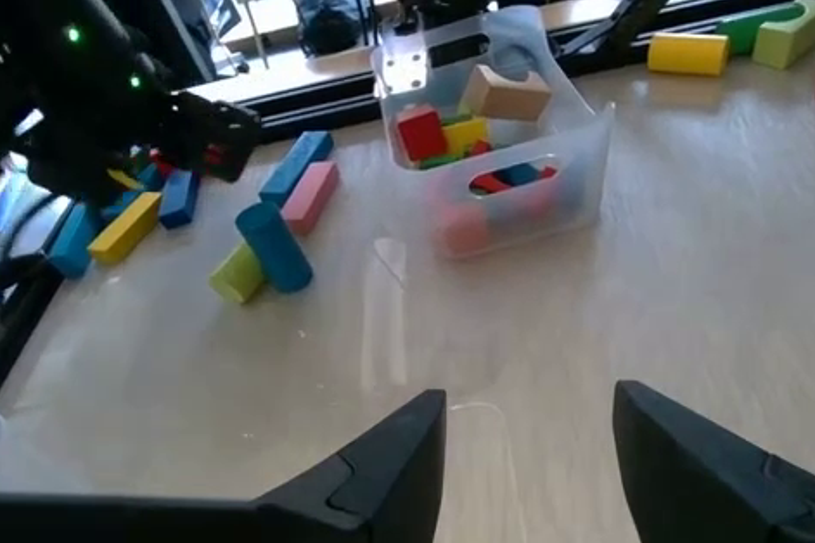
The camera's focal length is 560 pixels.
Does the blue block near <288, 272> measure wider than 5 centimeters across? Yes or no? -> no
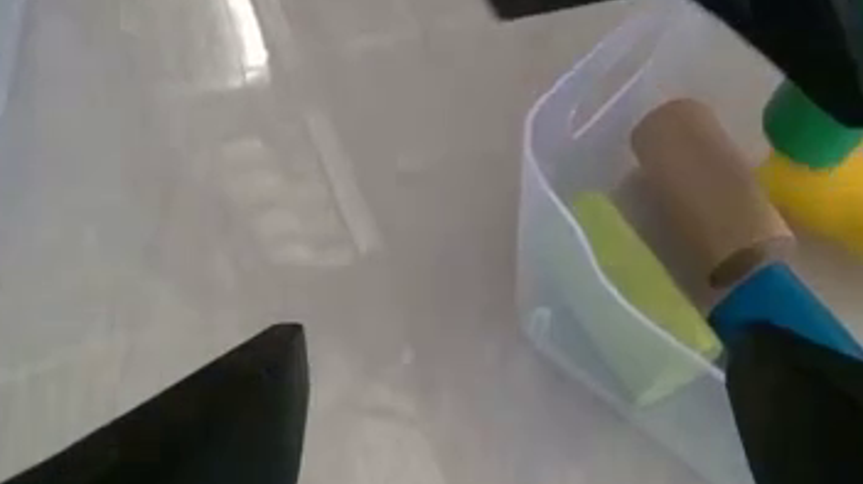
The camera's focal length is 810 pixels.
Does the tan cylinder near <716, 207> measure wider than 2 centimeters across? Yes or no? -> yes
